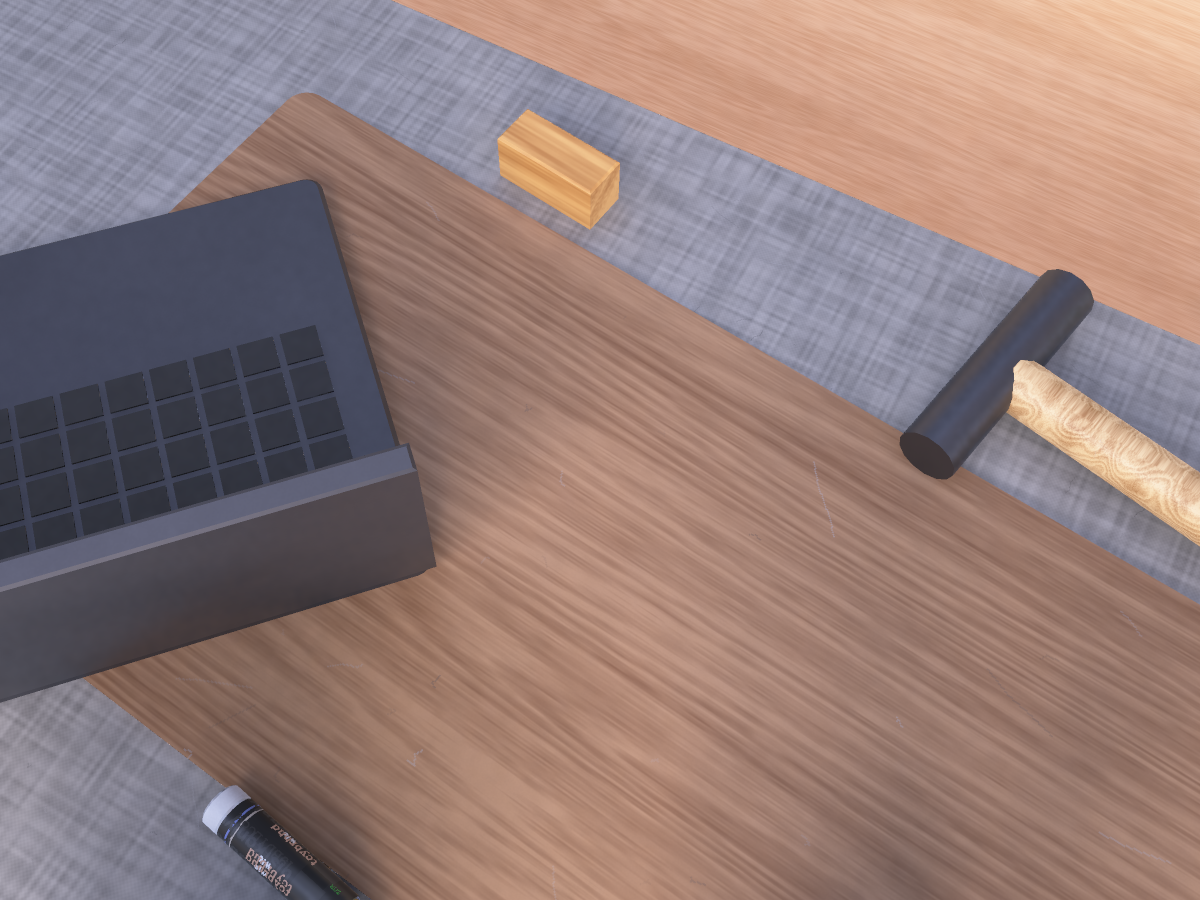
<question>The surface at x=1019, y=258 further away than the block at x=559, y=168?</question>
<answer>Yes</answer>
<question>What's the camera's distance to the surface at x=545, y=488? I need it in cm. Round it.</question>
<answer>Approximately 55 cm</answer>
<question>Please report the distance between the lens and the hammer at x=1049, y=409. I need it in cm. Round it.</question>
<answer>Approximately 54 cm</answer>
